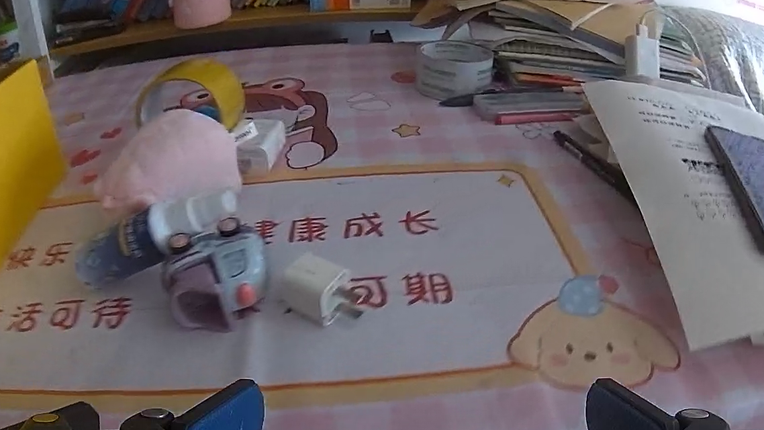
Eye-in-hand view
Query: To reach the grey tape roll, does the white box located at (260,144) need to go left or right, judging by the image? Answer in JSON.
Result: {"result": "right"}
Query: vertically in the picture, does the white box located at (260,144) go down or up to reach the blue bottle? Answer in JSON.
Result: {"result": "down"}
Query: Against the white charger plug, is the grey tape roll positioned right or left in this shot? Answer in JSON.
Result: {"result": "right"}
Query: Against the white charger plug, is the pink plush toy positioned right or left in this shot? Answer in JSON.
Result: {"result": "left"}
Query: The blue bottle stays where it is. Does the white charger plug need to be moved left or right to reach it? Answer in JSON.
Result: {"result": "left"}
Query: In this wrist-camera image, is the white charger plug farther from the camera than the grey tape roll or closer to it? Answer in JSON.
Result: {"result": "closer"}
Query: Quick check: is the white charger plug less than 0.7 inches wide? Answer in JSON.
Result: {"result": false}
